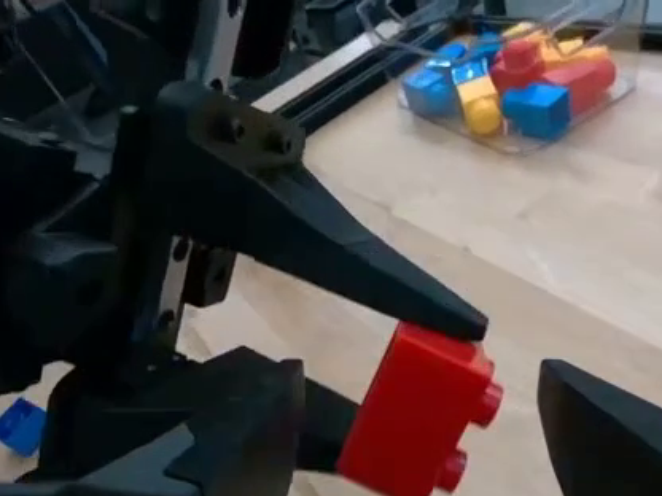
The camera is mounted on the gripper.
After a 0.1 metres push forward along its pointing axis, is the end effector still shy of the small blue block located at [16, 428]?
yes
Left or right of the gripper: the small blue block located at [16, 428]?
left
What left/right and up/down correction puts the red block located at [435, 395] dead ahead of the jaws?
0.002 metres right and 0.000 metres down
